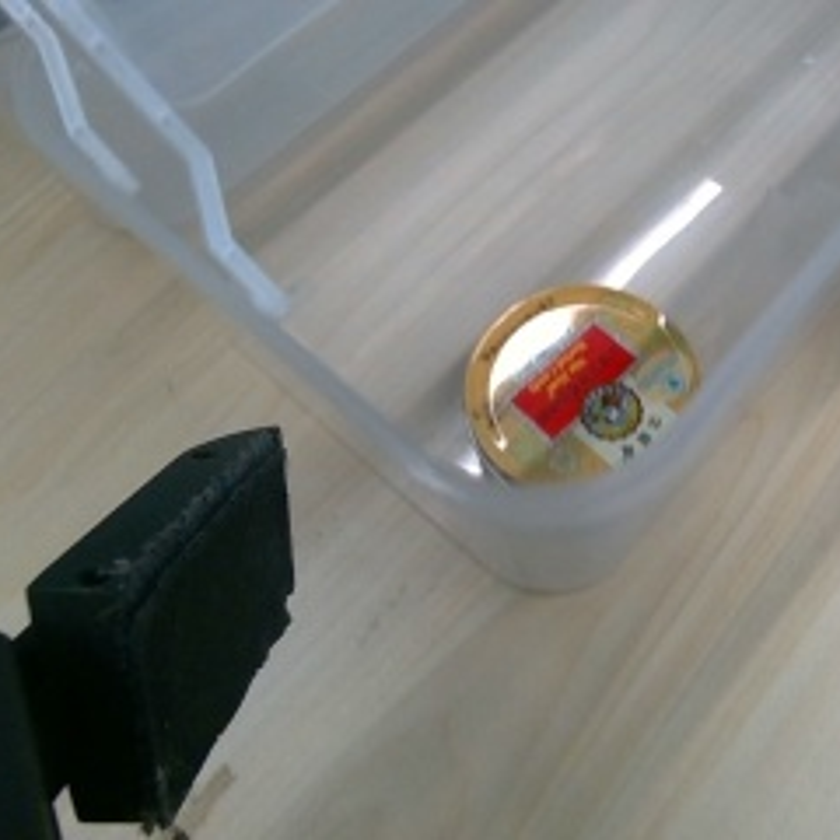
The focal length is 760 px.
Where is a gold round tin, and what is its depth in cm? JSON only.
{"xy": [582, 365], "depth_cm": 23.7}
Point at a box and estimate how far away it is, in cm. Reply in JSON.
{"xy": [390, 162], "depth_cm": 29.5}
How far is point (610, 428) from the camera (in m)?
0.230
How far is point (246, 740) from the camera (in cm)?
21.3
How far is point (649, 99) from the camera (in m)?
0.301
